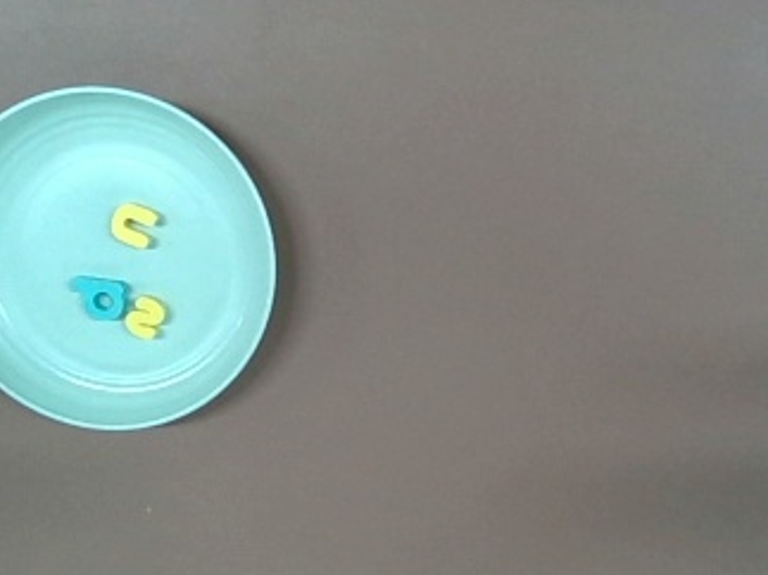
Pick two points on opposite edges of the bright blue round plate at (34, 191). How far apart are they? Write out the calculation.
Physical size: about 19.8 cm
Edges: (103, 89), (103, 428)
Size in pixels = 428 - 89 = 339 px
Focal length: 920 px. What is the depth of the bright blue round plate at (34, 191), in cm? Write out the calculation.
Depth = focal length * physical size / size in pixels = 920 * 19.8 / 339 = 53.7 cm
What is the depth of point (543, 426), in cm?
56.5
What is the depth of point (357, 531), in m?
0.581
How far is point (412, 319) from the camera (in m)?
0.553
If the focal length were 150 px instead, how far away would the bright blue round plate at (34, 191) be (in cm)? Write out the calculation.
Depth = focal length * physical size / size in pixels = 150 * 19.8 / 339 = 8.8 cm
